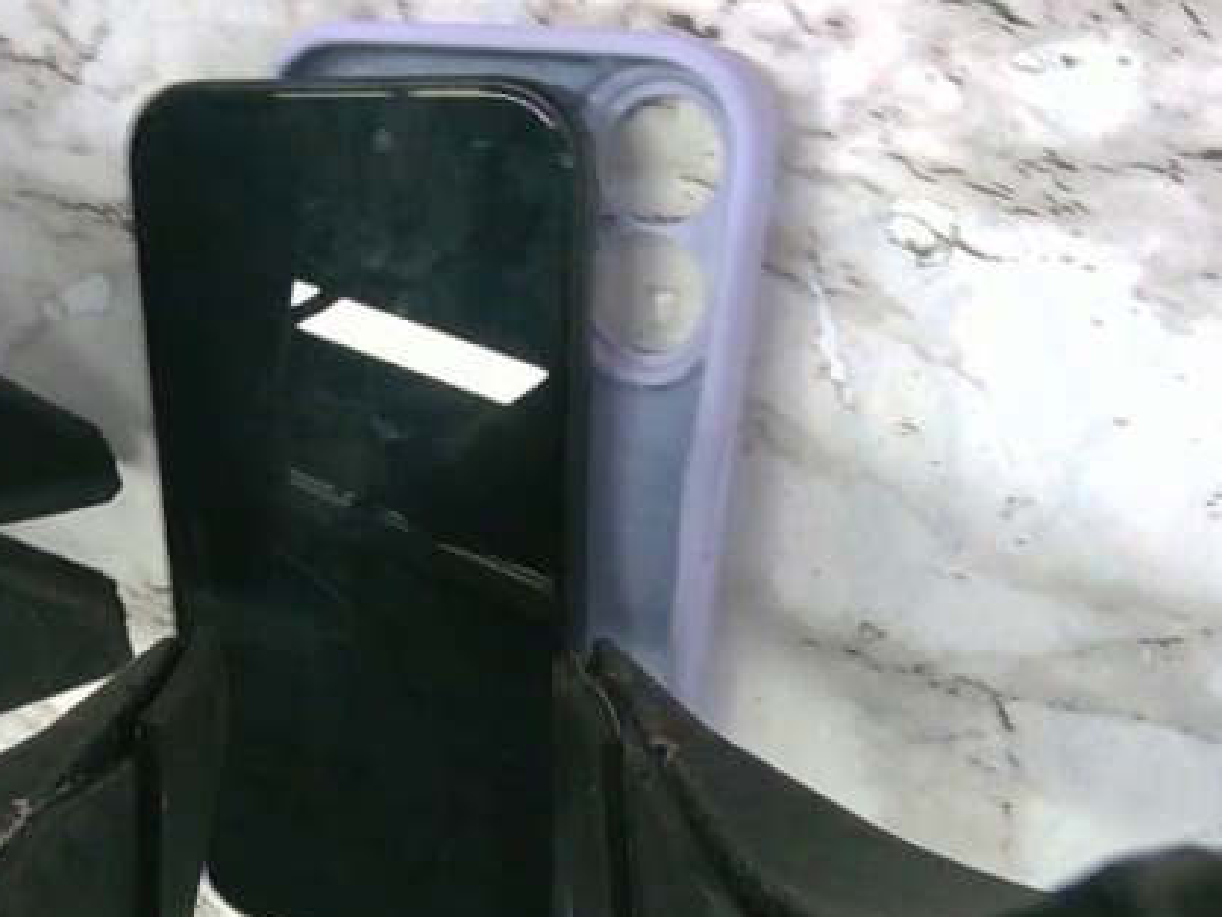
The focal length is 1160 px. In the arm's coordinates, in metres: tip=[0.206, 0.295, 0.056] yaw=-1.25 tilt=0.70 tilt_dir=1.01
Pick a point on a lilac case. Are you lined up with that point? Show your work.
Lilac case: at (671, 377)
Where the gripper would land if lowered straight down: (482, 597)
Error right in the picture ~ 0.021 m
Error up in the picture ~ 0.031 m
Picture right, in the arm's axes = (cos(yaw), sin(yaw)) = (cos(-1.25), sin(-1.25)) = (0.315, -0.949)
Picture up, in the arm's axes = (-sin(yaw), cos(yaw)) = (0.949, 0.315)
Move = error right * picture right + error up * picture up = 0.021 * (0.315, -0.949) + 0.031 * (0.949, 0.315) = (0.036, -0.010) m
New position = tip + move = (0.206, 0.295) + (0.036, -0.010) = (0.242, 0.285) m
Length of the move = sqrt(0.036**2 + (-0.010)**2) = 0.037 m
Lined up (within 0.02 m)? 0.037 >= 0.02, so no
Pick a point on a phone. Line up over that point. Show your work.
Phone: at (362, 251)
Where the gripper would land if lowered straight down: (482, 597)
Error right in the picture ~ -0.017 m
Error up in the picture ~ 0.050 m
Picture right, in the arm's axes = (cos(yaw), sin(yaw)) = (cos(-1.25), sin(-1.25)) = (0.315, -0.949)
Picture up, in the arm's axes = (-sin(yaw), cos(yaw)) = (0.949, 0.315)
Move = error right * picture right + error up * picture up = -0.017 * (0.315, -0.949) + 0.050 * (0.949, 0.315) = (0.042, 0.032) m
New position = tip + move = (0.206, 0.295) + (0.042, 0.032) = (0.248, 0.327) m
Length of the move = sqrt(0.042**2 + 0.032**2) = 0.053 m
Lined up before the move (within 0.02 m)? 0.053 >= 0.02, so no
